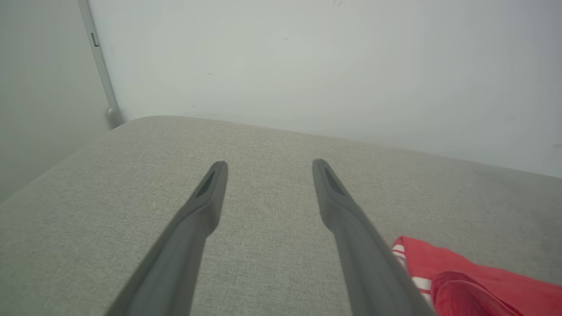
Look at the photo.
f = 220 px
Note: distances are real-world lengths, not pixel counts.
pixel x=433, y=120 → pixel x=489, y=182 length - 28 centimeters
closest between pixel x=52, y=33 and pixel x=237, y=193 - Pixel x=237, y=193
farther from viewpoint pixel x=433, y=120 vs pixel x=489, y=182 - Pixel x=433, y=120
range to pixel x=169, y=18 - 57 centimeters
